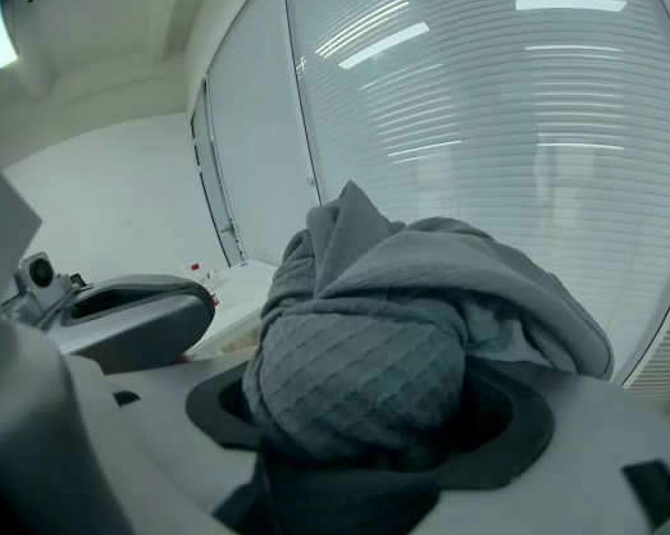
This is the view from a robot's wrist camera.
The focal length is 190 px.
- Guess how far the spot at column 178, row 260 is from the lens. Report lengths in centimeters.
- 206.4 cm
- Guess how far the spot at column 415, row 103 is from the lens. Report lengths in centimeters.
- 33.8 cm
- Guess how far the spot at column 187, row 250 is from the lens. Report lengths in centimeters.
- 211.0 cm
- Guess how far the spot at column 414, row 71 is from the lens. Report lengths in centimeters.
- 29.5 cm
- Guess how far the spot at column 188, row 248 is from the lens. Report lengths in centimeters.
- 211.7 cm
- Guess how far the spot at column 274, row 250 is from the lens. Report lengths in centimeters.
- 115.6 cm
